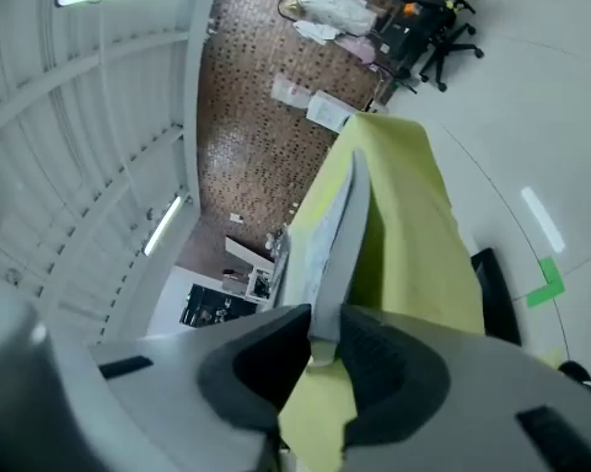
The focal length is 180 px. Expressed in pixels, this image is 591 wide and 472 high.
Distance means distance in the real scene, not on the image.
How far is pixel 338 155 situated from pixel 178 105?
3.346 metres

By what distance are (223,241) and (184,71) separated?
14.108ft

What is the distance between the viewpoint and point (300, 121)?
7.355 ft

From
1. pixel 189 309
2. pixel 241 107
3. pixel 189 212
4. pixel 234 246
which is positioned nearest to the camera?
pixel 241 107

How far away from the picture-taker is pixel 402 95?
4.749 feet

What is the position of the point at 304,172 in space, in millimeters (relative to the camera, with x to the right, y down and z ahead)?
(126, -1043, 2944)

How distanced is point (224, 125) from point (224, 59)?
969 millimetres

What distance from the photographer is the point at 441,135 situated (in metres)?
0.867

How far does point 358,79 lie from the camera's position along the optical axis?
162.9cm

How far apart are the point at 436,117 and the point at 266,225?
12.827 ft

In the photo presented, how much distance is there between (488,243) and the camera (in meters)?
0.508

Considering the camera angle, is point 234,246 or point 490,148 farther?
point 234,246

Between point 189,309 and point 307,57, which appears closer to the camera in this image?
point 307,57

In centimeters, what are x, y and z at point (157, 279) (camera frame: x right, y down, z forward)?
(-266.4, 86.9, 324.2)

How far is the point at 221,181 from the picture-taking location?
3.503m

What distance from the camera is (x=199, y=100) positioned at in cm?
223.0

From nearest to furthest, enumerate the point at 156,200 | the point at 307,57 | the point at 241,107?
the point at 307,57, the point at 241,107, the point at 156,200

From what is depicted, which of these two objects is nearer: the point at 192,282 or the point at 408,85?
the point at 408,85

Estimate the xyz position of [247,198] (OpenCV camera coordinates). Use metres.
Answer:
(-0.995, -0.756, 3.759)

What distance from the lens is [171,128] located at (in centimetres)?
258.0

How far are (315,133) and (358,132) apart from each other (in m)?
2.374

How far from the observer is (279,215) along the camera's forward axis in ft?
13.129

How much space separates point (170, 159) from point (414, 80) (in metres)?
3.890
